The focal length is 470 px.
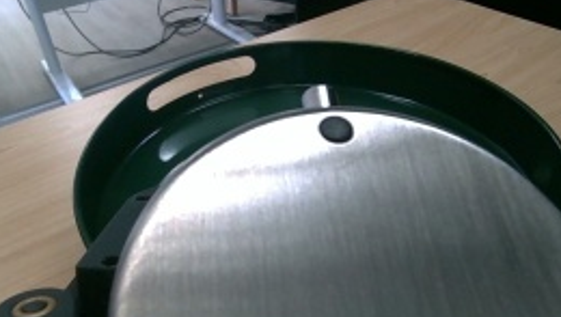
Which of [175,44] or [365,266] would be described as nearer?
[365,266]

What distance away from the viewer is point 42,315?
7.2cm

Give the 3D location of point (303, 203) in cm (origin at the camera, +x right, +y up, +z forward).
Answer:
(0.4, -0.7, 7.3)

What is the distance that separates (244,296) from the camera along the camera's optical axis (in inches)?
2.50

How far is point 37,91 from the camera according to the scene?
1.779m

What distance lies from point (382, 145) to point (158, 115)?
331 millimetres

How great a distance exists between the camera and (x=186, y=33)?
2.191 m

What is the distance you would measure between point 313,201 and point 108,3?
107.19 inches

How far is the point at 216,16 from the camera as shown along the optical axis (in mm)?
2201

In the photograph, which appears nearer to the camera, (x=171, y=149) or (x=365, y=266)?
(x=365, y=266)

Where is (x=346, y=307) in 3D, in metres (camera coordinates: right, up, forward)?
(0.009, -0.020, 0.062)

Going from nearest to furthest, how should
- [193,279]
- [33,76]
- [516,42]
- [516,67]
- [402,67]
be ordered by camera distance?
1. [193,279]
2. [402,67]
3. [516,67]
4. [516,42]
5. [33,76]

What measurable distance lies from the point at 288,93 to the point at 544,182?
224 millimetres

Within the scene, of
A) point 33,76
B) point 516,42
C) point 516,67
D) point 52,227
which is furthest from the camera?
point 33,76

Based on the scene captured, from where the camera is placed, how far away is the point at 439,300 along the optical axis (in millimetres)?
63

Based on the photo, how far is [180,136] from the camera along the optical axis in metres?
0.385

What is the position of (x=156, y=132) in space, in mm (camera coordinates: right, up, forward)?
(-103, 21, 385)

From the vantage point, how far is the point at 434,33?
548mm

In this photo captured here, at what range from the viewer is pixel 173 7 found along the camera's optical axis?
244.2cm

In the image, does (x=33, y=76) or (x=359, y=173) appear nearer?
(x=359, y=173)

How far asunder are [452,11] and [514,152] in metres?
0.314

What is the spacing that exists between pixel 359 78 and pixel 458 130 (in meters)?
0.100
